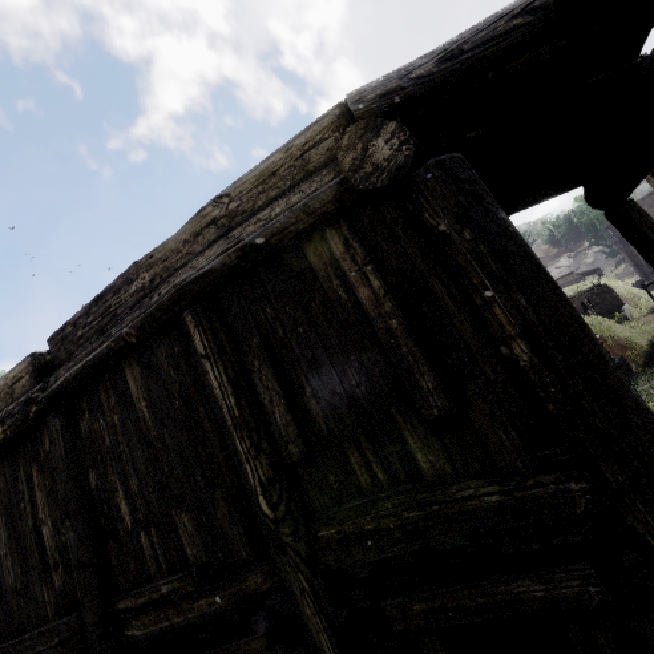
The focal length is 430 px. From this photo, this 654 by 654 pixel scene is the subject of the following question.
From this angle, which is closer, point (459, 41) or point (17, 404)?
point (459, 41)

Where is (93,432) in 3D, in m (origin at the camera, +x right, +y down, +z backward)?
(-2.50, 1.11, -4.62)

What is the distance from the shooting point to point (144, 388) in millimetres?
4263

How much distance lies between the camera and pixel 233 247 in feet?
12.1

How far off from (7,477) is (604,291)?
36.0 m

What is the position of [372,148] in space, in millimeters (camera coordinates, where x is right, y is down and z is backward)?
(332, -1312, -3034)

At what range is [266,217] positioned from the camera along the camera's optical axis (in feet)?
11.7

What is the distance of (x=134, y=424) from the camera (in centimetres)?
432

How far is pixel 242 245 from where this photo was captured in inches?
144

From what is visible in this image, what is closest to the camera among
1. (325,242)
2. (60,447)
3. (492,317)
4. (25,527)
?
(492,317)

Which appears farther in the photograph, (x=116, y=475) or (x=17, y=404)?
(x=17, y=404)

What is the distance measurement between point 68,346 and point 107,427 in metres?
1.10

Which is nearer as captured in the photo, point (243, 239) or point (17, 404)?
point (243, 239)

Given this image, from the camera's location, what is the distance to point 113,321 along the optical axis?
14.7 feet

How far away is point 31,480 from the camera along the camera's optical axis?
5.11 metres

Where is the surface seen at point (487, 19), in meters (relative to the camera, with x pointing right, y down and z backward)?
(1.09, -2.10, -2.77)

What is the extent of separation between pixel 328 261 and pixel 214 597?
10.0ft

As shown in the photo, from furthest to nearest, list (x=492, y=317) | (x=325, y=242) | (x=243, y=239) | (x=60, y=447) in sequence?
(x=60, y=447)
(x=243, y=239)
(x=325, y=242)
(x=492, y=317)

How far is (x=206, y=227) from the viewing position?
396cm

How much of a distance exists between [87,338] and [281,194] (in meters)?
2.80

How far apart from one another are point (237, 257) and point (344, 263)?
1.03m

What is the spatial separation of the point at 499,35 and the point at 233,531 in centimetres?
431

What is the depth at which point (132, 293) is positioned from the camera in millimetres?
4366
